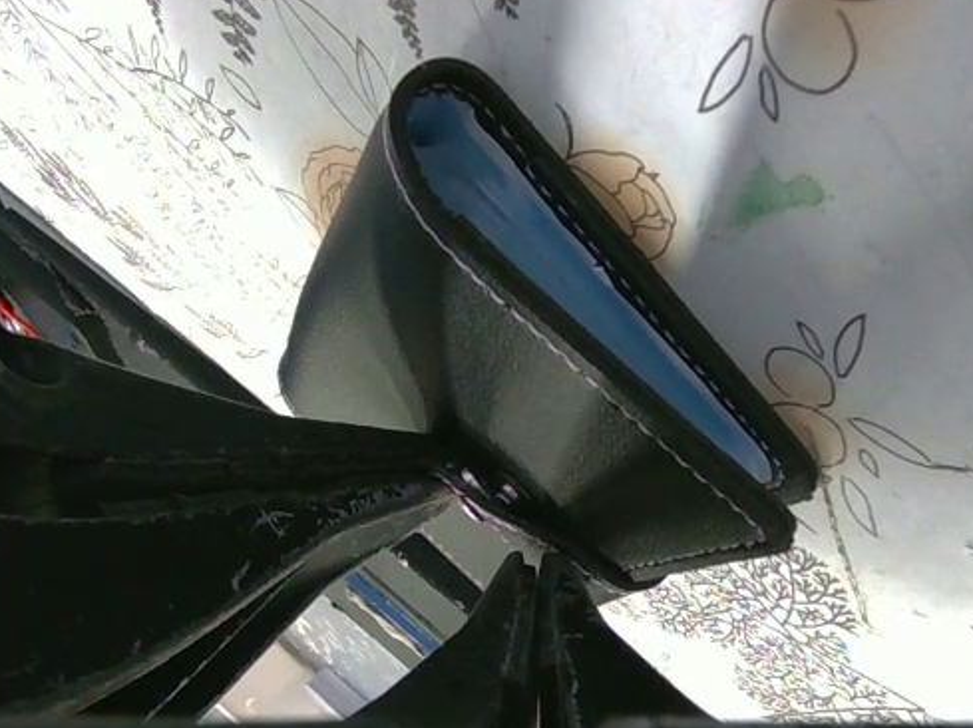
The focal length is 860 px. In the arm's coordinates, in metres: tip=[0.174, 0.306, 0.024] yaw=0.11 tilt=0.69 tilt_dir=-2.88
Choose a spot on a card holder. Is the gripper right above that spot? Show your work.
Card holder: pixel (496, 333)
Where the gripper would land: (611, 487)
Error right in the image ≈ -0.010 m
Error up in the image ≈ 0.048 m
Image right, in the arm's axes = (cos(yaw), sin(yaw)) = (cos(0.11), sin(0.11)) = (0.994, 0.110)
Image up, in the arm's axes = (-sin(yaw), cos(yaw)) = (-0.110, 0.994)
Move = error right × image right + error up × image up = -0.010 × (0.994, 0.110) + 0.048 × (-0.110, 0.994) = (-0.015, 0.047) m
New position = tip + move = (0.174, 0.306) + (-0.015, 0.047) = (0.159, 0.353) m
Length of the move = √((-0.015)² + 0.047²) = 0.049 m
Lined up (within 0.02 m)? 0.049 ≥ 0.02, so no
